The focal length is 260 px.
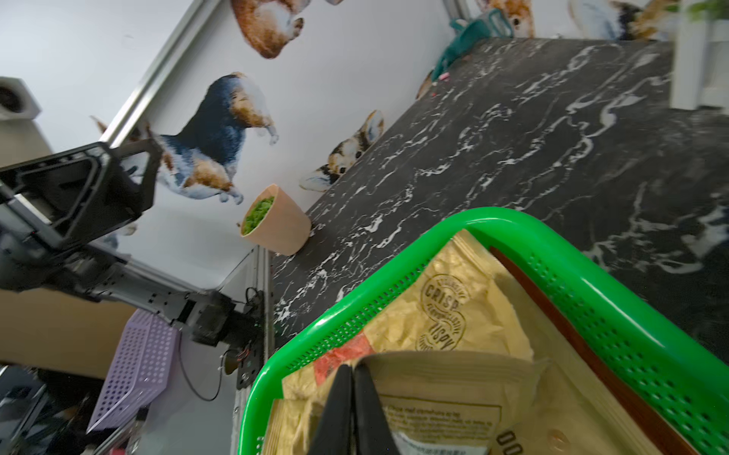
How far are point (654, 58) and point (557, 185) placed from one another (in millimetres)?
186

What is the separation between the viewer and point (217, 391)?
1.798ft

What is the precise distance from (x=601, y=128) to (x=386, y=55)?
0.488 meters

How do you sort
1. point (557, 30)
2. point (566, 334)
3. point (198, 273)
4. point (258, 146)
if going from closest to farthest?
1. point (566, 334)
2. point (557, 30)
3. point (258, 146)
4. point (198, 273)

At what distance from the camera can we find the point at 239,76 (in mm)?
572

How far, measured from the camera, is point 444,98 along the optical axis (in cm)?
56.1

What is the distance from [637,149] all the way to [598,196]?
2.46 inches

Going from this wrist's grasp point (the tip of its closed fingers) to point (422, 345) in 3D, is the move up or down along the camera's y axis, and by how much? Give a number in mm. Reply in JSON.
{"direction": "down", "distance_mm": 48}

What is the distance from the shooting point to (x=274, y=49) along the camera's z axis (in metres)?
0.563

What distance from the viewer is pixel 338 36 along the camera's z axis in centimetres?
58.3

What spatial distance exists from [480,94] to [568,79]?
0.451 ft

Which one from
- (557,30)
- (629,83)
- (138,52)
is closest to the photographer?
(629,83)

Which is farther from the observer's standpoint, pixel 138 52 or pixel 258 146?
pixel 258 146

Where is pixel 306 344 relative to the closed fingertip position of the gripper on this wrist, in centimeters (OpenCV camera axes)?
(-5.9, 8.0, 21.9)

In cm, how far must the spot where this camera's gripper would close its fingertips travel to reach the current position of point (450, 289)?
16.6

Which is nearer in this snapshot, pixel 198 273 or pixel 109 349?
pixel 198 273

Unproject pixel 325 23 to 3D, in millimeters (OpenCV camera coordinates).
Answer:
(-62, -428, 564)

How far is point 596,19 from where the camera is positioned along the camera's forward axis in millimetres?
392

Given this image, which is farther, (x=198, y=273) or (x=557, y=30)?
(x=198, y=273)

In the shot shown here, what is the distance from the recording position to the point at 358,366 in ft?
0.288

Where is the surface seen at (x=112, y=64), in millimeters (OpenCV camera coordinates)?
(-475, -307, 502)

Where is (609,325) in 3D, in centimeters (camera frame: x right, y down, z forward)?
(16.2, 5.6, 16.2)

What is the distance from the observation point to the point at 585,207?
276 millimetres

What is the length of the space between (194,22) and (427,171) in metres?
0.519

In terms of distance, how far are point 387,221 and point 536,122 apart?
0.266 meters

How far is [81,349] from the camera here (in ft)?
3.394

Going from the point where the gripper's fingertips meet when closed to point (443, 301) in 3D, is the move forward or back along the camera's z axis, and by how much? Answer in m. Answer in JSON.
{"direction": "forward", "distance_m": 0.141}
